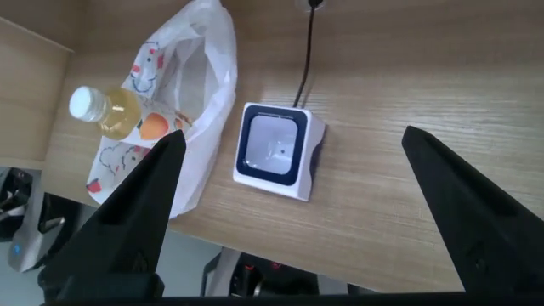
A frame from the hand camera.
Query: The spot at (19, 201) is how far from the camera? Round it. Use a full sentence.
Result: The camera depth at the spot at (19, 201) is 142cm.
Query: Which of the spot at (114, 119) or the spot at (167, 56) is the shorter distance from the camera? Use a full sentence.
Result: Between the spot at (114, 119) and the spot at (167, 56), the lens is nearest to the spot at (114, 119).
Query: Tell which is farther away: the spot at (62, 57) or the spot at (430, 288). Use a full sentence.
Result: When the spot at (62, 57) and the spot at (430, 288) are compared by camera distance, the farther is the spot at (62, 57).
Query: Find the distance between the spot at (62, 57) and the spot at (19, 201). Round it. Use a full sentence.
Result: The direct distance between the spot at (62, 57) and the spot at (19, 201) works out to 122cm.
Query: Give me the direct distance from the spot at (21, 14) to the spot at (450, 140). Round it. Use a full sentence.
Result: The real-world distance between the spot at (21, 14) and the spot at (450, 140) is approximately 78cm.
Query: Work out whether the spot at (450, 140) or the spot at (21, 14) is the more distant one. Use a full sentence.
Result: Between the spot at (450, 140) and the spot at (21, 14), the greater distance from the camera belongs to the spot at (21, 14).
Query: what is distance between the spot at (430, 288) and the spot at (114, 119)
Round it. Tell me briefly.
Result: Straight-line distance, the spot at (430, 288) to the spot at (114, 119): 41cm.
